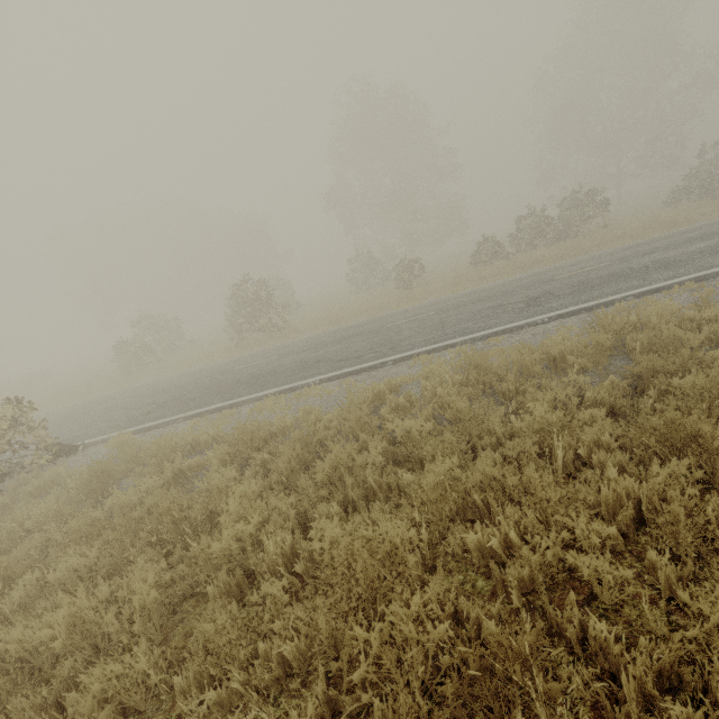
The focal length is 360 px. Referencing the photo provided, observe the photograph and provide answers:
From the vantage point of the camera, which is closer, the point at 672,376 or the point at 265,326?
the point at 672,376

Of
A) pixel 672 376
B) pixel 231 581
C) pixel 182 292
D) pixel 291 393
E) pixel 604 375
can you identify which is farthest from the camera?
pixel 182 292

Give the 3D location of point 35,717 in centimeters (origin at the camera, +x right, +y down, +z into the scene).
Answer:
(-254, 281, 282)

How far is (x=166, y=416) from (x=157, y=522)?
589 centimetres

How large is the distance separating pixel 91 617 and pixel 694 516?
536 centimetres

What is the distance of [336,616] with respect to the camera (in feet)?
9.52

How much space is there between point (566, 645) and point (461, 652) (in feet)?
3.07

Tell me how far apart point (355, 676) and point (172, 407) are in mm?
10265

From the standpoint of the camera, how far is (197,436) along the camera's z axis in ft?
24.2

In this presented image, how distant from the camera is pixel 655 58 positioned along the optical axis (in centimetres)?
2847

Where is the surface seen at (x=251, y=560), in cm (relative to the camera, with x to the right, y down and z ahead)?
(-111, 205, 367)

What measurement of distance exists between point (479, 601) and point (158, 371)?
22.1 meters

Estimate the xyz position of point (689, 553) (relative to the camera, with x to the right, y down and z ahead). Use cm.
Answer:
(247, 145, 269)

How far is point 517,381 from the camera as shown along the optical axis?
560 cm

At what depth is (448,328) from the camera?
1009cm

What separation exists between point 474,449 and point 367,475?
62.5 inches

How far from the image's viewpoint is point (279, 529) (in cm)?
418

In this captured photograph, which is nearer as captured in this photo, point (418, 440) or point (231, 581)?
point (231, 581)

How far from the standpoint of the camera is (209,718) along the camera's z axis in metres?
2.70

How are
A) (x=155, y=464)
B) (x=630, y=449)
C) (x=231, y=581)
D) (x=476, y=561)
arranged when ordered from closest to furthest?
(x=476, y=561), (x=231, y=581), (x=630, y=449), (x=155, y=464)

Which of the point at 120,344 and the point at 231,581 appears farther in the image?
the point at 120,344
